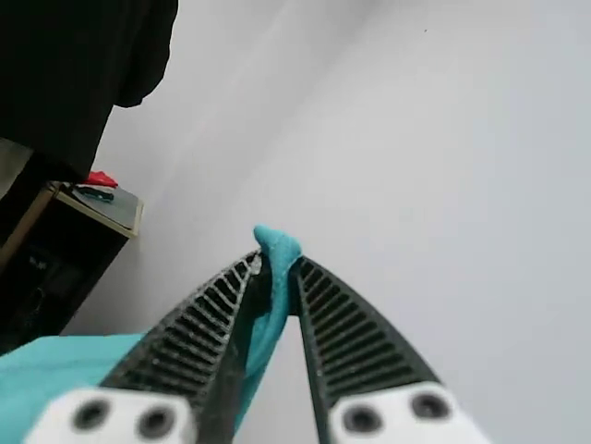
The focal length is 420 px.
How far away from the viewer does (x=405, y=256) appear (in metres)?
0.70

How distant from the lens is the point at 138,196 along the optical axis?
141.8cm

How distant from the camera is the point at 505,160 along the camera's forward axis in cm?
66.7

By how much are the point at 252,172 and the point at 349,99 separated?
12.37 inches

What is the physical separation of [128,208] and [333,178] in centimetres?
73.3

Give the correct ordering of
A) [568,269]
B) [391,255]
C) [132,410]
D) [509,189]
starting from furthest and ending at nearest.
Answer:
[391,255]
[509,189]
[568,269]
[132,410]

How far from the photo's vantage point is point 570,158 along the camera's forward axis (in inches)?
23.53

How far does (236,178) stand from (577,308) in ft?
2.77

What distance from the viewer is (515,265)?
58.2cm

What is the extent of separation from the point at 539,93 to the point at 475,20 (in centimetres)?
26.6

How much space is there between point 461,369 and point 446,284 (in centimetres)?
12.4

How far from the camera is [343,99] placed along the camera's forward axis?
101.0 centimetres

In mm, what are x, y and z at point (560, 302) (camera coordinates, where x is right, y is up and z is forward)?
(336, -109, 524)

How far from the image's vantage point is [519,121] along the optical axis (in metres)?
0.68

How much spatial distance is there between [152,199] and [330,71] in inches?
28.87

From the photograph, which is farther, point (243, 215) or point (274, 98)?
point (274, 98)

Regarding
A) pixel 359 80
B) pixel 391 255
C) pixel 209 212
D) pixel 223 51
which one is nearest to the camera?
pixel 391 255

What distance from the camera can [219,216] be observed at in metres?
1.12

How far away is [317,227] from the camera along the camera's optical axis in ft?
2.85

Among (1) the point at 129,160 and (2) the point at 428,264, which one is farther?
(1) the point at 129,160

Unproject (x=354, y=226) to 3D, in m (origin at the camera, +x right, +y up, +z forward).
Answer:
(0.123, -0.020, 0.806)

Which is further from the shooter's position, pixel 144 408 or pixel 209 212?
pixel 209 212

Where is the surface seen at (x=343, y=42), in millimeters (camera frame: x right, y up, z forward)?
(140, 464, 1123)
